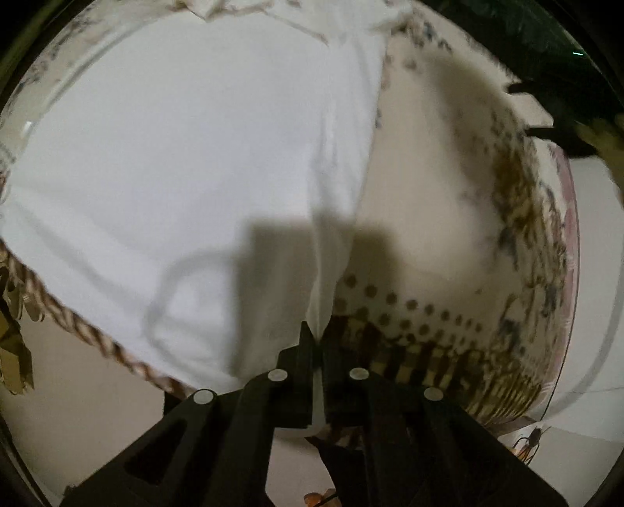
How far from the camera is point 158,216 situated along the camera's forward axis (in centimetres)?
12.8

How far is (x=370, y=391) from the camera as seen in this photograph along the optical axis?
6.5cm

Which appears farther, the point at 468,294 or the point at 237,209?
the point at 468,294

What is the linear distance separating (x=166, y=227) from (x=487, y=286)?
0.836 feet

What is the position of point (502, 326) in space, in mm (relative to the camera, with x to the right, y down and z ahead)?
(183, 59, 171)

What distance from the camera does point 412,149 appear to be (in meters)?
0.153

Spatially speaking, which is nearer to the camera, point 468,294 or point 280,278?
point 280,278

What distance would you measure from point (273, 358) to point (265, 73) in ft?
0.617

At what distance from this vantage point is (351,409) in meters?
0.064

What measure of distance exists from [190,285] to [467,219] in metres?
0.211

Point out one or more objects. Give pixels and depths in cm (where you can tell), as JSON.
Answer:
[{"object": "white garment", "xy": [187, 155], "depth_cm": 12.3}, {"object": "dark green cloth", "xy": [546, 35]}, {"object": "floor", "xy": [97, 409]}, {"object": "floral bedspread", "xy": [460, 242], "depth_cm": 16.2}]

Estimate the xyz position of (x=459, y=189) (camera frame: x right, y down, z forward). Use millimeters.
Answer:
(121, -62, 162)

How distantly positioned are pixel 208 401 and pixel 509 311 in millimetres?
253

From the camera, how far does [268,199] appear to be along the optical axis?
134mm

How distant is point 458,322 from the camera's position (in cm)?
16.6

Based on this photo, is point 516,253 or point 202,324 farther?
point 516,253

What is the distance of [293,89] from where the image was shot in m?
0.126

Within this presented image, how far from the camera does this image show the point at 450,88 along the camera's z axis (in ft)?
0.545
